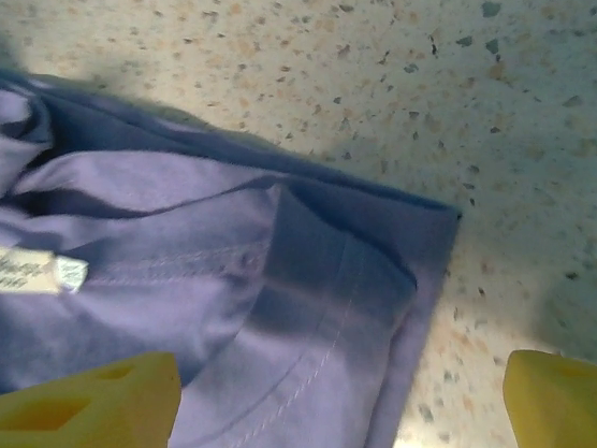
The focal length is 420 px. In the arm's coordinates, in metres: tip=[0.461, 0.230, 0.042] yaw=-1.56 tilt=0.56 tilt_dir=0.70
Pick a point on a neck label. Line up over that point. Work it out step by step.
Neck label: pixel (30, 270)
Spot straight below the gripper: (362, 349)
Gap right in the image ≈ -0.106 m
Gap up in the image ≈ 0.017 m
Image right, in the arm's axes = (cos(yaw), sin(yaw)) = (cos(-1.56), sin(-1.56)) = (0.011, -1.000)
Image up, in the arm's axes = (-sin(yaw), cos(yaw)) = (1.000, 0.011)
Move = gap right × image right + gap up × image up = -0.106 × (0.011, -1.000) + 0.017 × (1.000, 0.011) = (0.016, 0.106) m
Goal = tip + move = (0.461, 0.230) + (0.016, 0.106) = (0.477, 0.336) m
Length of the move = √(0.016² + 0.106²) = 0.107 m
Lined up to begin with (within 0.02 m)? 0.107 ≥ 0.02, so no
